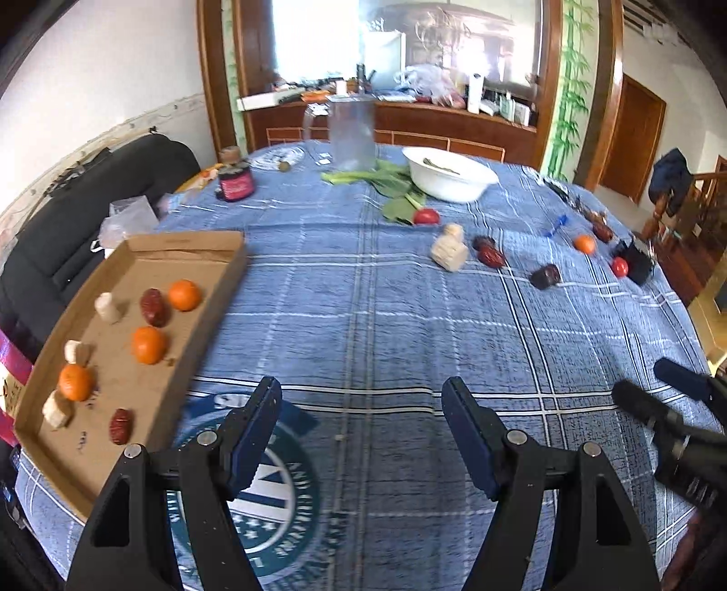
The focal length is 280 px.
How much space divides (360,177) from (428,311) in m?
0.286

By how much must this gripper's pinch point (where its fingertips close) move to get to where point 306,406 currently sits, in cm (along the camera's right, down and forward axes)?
(-3.9, 3.5, 5.3)

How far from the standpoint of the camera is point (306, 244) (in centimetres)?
31.1

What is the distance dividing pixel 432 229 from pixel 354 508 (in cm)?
28.9

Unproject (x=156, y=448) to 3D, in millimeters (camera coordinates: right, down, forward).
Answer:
(-140, 96, 133)

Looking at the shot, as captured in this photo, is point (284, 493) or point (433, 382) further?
point (433, 382)

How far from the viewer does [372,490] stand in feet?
0.472

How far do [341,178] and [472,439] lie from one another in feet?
1.431

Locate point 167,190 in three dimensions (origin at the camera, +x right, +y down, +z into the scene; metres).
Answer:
(-0.846, -0.502, 0.917)

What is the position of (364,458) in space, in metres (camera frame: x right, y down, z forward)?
(0.001, 0.096, 0.159)

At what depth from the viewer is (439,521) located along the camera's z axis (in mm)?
127

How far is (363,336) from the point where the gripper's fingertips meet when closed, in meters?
0.094

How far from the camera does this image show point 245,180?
39.0 cm

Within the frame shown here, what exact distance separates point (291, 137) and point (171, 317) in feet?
3.420

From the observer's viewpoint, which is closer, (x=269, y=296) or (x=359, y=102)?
(x=269, y=296)

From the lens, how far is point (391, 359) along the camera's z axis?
0.209 m

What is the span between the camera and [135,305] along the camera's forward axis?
237mm

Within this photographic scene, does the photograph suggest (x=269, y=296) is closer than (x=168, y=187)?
Yes

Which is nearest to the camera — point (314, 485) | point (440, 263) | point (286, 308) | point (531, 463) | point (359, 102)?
point (531, 463)

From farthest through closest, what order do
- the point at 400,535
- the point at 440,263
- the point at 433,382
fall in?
1. the point at 440,263
2. the point at 433,382
3. the point at 400,535

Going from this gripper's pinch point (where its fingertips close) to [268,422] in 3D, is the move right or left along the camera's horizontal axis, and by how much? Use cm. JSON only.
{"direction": "left", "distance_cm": 3.5}

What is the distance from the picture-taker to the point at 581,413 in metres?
0.165

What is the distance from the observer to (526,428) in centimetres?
16.4

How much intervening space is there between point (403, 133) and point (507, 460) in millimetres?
999

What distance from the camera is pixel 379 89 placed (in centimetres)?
90.4

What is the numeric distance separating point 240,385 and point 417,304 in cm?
16.4

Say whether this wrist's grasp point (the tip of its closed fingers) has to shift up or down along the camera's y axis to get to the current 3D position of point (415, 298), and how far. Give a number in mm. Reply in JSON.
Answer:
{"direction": "up", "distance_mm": 42}
